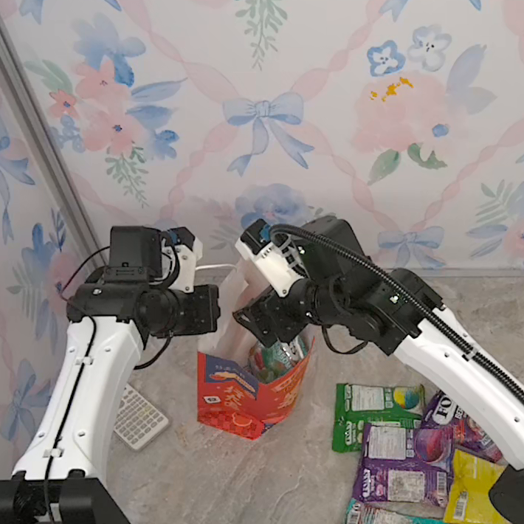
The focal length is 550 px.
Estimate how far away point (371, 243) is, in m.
1.21
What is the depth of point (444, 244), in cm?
121.6
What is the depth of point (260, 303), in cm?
68.1
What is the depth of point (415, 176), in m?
1.08
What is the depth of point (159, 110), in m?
0.98
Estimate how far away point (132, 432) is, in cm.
96.2
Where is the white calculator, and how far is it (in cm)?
(139, 421), 98.0 cm
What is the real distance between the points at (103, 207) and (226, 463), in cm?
59.1
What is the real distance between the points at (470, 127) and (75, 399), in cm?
82.1
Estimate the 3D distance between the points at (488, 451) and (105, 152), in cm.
88.4
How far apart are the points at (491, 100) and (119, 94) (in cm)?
64.6
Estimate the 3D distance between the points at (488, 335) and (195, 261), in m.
0.64
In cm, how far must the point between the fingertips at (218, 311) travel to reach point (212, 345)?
5.6
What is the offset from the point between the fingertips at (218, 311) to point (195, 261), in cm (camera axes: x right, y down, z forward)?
-1.3, -6.6, -8.5
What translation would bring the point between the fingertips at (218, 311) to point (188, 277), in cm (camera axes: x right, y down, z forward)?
-1.8, -4.2, -10.1
